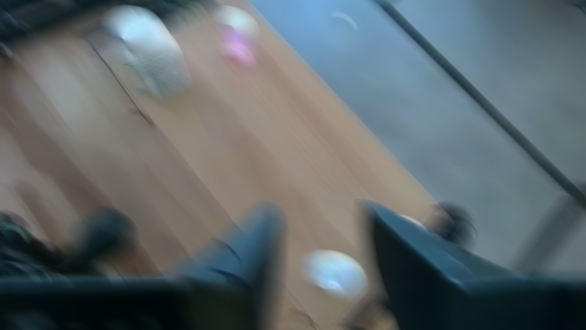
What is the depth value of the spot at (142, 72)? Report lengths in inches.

~11.8 inches

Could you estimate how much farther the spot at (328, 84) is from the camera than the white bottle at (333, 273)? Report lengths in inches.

~52.7 inches

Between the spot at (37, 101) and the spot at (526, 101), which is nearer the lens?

the spot at (37, 101)

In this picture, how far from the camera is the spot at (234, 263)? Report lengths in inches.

~2.5 inches

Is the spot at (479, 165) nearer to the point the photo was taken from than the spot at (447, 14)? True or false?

true

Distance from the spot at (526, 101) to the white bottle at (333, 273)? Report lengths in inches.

~81.8 inches

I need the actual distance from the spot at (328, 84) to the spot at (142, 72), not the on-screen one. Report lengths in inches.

~53.9 inches

